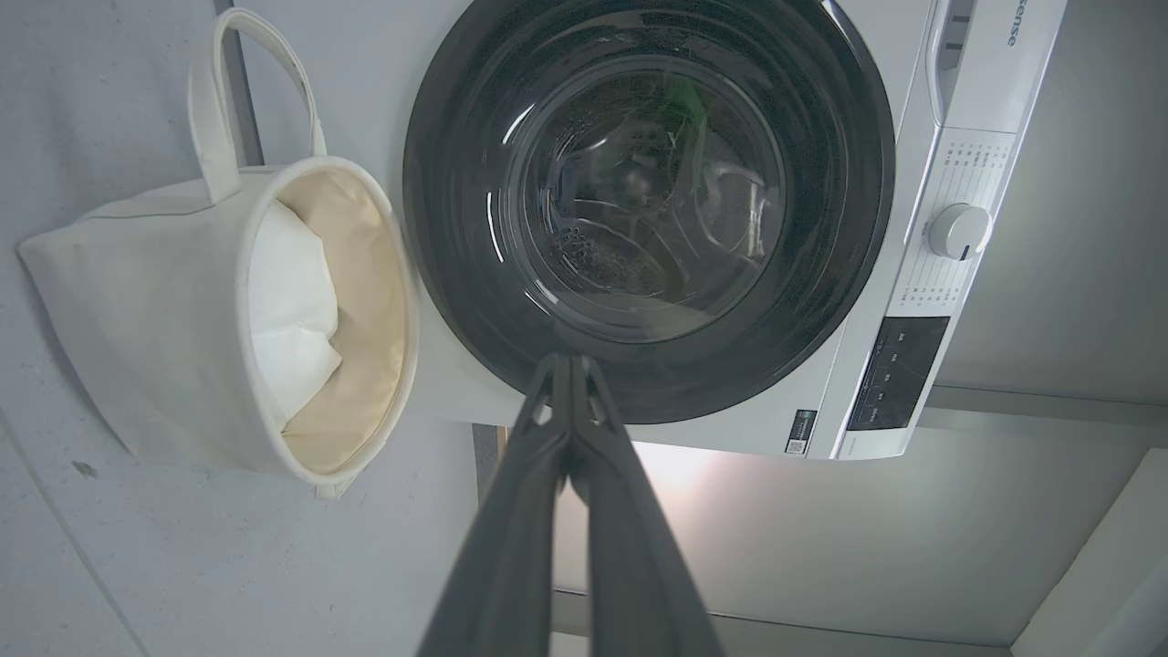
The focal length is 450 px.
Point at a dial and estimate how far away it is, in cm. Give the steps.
Position in the image: (963, 224)
Edges: (953, 258), (967, 204)
Apparent size = sqrt((967 - 953)^2 + (258 - 204)^2) = 56 px
Real size: about 5.1 cm
Distance = focal length * real size / apparent size = 450 * 5.1 / 56 = 41.0 cm
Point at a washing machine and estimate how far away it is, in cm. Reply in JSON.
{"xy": [695, 185], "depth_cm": 48.3}
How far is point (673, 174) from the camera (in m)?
0.484
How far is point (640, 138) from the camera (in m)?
0.477
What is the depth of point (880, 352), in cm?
48.7
